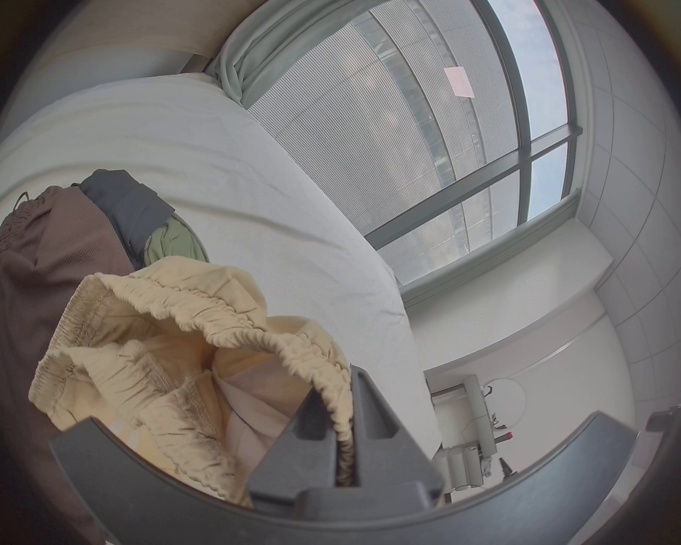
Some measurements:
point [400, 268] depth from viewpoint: 1777 millimetres
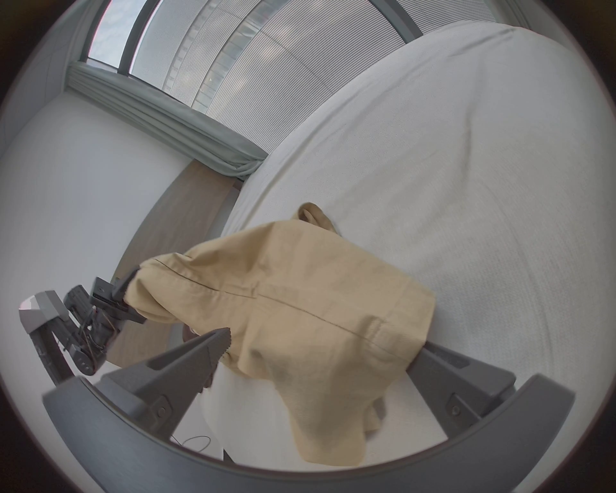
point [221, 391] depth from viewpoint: 257 millimetres
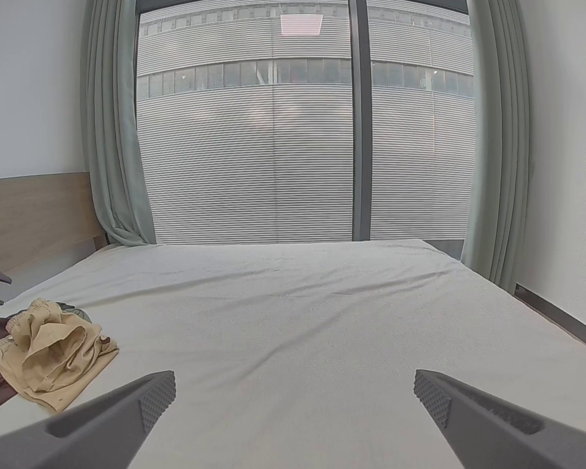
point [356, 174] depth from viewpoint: 1505 millimetres
